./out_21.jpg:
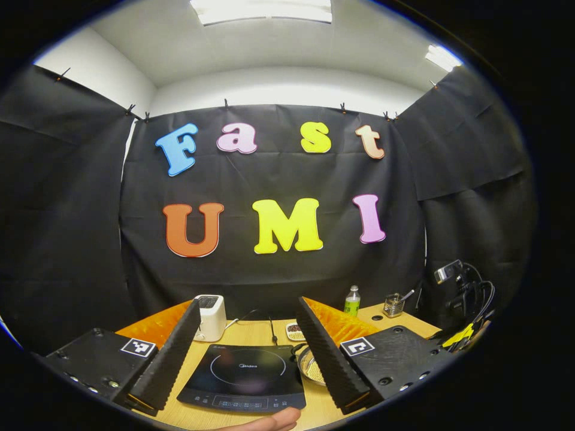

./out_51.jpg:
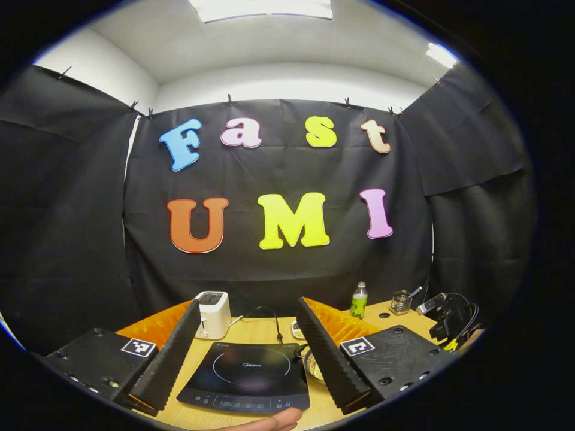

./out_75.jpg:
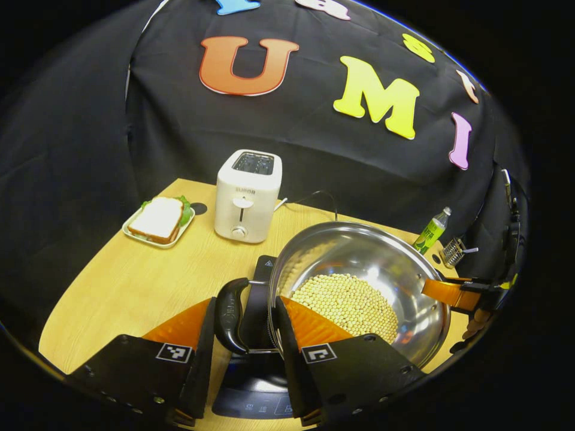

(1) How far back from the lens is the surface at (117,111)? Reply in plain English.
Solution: That's 33.4 cm.
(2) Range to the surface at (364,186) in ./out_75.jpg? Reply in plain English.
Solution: Roughly 68.7 cm.
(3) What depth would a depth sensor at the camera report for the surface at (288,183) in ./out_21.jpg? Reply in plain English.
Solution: It's roughly 97.8 cm from the lens.
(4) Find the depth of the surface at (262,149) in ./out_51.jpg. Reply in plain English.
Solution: Its depth is about 94.1 cm.
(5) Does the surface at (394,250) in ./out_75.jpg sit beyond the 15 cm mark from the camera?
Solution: yes
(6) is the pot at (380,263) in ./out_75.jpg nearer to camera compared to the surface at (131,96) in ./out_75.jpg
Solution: yes
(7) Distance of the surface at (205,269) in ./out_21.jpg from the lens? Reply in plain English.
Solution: It's about 81.0 cm away.
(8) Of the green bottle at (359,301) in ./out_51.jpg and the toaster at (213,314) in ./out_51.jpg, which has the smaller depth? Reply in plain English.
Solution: The toaster sits closer.
